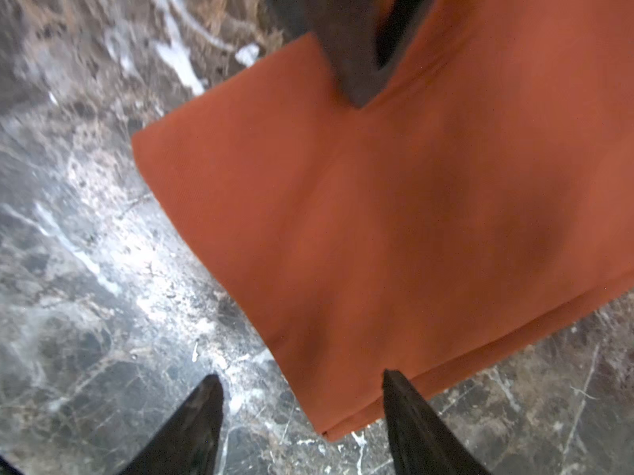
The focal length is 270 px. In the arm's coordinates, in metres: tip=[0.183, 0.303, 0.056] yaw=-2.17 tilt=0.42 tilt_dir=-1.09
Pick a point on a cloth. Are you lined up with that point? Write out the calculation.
Cloth: pixel (413, 231)
Going straight down, the gripper lands at: (286, 333)
Offset right in the picture ≈ 0.063 m
Offset up in the picture ≈ 0.049 m
Picture right, in the arm's axes = (cos(yaw), sin(yaw)) = (cos(-2.17), sin(-2.17)) = (-0.564, -0.826)
Picture up, in the arm's axes = (-sin(yaw), cos(yaw)) = (0.826, -0.564)
Move = offset right × picture right + offset up × picture up = 0.063 × (-0.564, -0.826) + 0.049 × (0.826, -0.564) = (0.005, -0.080) m
Goal = tip + move = (0.183, 0.303) + (0.005, -0.080) = (0.188, 0.223) m
Distance to move = √(0.005² + (-0.080)²) = 0.080 m
Lined up (within 0.02 m)? 0.080 ≥ 0.02, so no
